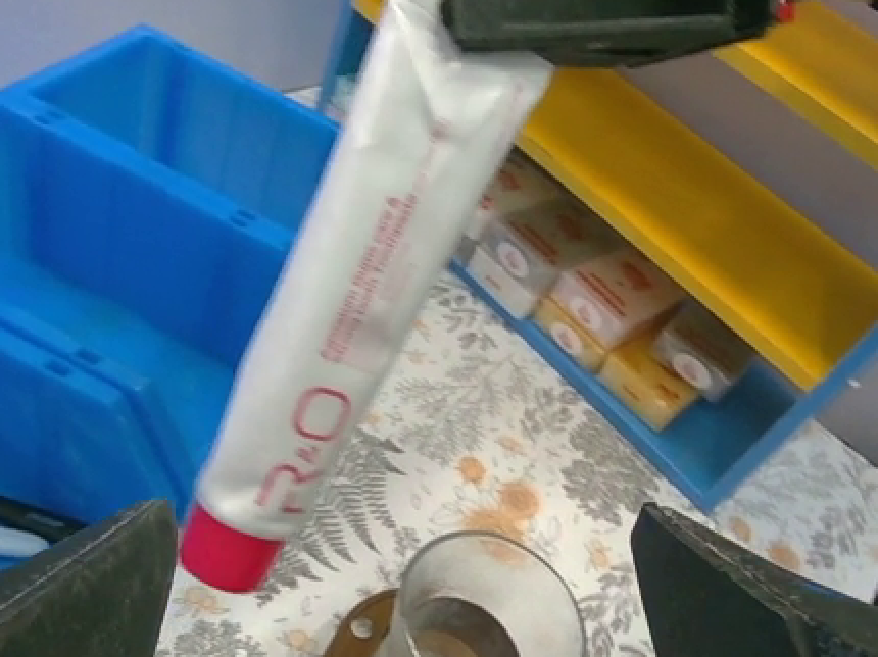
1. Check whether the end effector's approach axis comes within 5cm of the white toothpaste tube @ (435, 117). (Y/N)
Y
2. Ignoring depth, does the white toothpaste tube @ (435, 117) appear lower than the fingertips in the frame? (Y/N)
N.
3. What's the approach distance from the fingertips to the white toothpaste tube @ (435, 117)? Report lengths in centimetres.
Along where the gripper points, the separation between its tips and the white toothpaste tube @ (435, 117) is 9.2cm.
